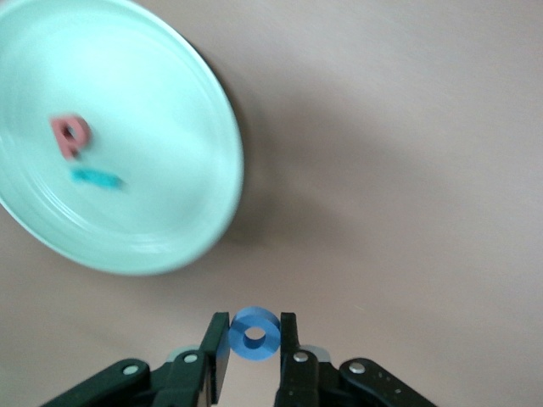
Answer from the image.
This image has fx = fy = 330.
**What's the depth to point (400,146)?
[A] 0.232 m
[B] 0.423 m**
[A] 0.232 m

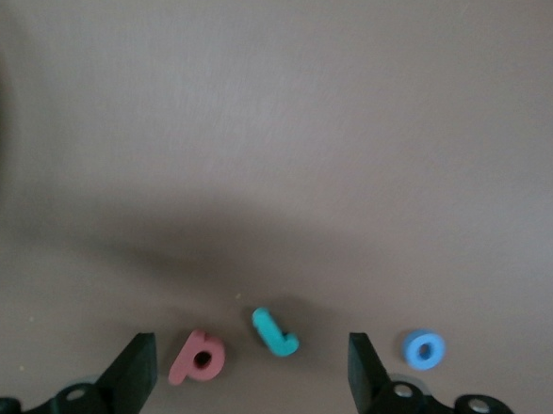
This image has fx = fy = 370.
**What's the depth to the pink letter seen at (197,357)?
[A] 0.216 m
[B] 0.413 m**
[A] 0.216 m

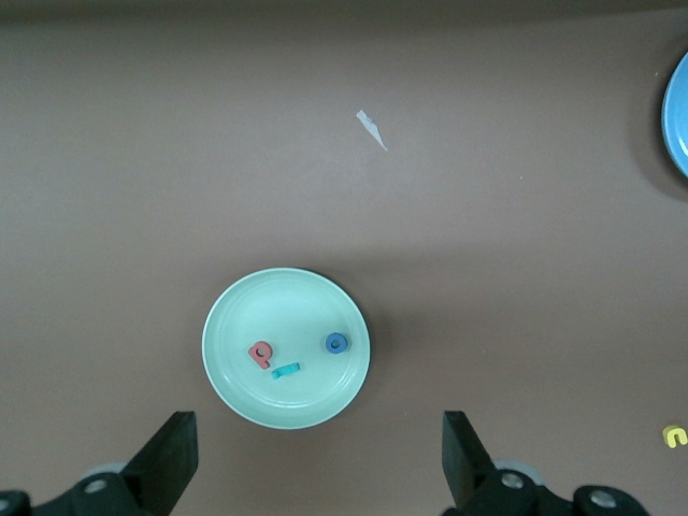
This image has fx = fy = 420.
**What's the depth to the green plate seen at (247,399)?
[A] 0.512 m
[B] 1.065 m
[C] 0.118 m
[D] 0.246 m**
[A] 0.512 m

